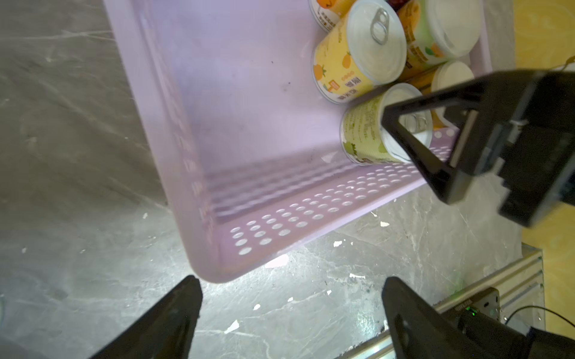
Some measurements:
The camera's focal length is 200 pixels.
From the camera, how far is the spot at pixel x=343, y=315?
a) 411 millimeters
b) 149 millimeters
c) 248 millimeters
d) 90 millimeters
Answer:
c)
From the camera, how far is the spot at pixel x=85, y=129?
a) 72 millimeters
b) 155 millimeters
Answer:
b)
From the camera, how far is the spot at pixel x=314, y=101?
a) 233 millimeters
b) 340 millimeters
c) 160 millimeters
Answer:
a)
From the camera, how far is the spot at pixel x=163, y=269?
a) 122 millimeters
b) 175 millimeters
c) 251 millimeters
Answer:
b)
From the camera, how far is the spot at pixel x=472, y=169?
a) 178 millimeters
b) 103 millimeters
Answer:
b)
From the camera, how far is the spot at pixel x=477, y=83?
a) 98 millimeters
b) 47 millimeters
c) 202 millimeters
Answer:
a)
